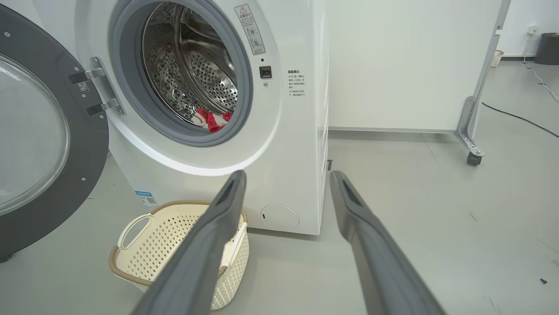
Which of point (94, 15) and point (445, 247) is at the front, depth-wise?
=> Point (94, 15).
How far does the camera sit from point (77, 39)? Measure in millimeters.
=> 405 mm.
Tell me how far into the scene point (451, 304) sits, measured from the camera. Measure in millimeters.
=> 424 mm.
